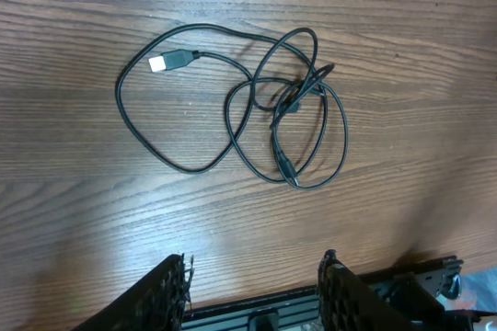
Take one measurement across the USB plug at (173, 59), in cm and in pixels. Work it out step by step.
True span ≈ 4.7 cm
Opposite edges: (150, 65), (198, 53)
Span in the image = √((198 − 150)² + (65 − 53)²) = 49 px
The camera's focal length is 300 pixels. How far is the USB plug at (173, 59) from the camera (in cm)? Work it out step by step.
Depth = focal length × true span / span in the image = 300 × 4.7 / 49 = 28.8 cm
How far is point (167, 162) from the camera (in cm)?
32.2
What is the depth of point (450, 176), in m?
0.487
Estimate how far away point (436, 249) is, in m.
0.549
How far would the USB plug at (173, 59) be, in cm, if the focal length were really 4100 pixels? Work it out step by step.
Depth = focal length × true span / span in the image = 4100 × 4.7 / 49 = 393.3 cm
